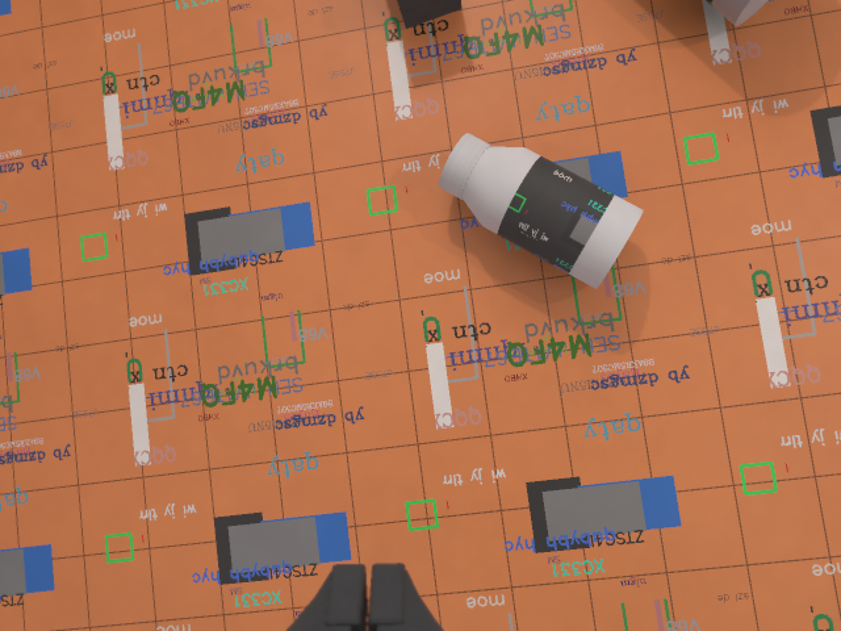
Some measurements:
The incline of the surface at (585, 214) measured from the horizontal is 5 deg.
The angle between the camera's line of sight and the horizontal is 81 deg.
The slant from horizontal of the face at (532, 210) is 21 deg.
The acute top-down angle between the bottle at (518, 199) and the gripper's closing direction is 32 deg.
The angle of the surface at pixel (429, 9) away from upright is 0 deg.
